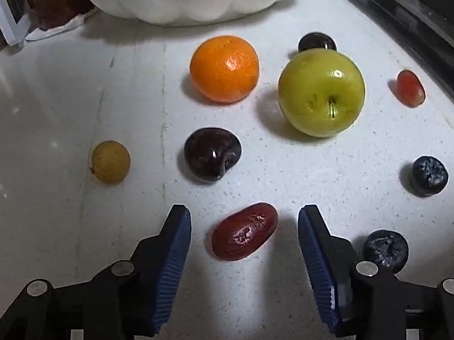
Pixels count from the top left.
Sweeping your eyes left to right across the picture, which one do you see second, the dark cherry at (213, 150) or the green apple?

The green apple

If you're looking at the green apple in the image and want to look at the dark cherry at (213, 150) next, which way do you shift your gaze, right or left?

Left

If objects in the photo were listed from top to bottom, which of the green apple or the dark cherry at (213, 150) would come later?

The dark cherry

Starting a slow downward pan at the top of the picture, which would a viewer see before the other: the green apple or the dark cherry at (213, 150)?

The green apple

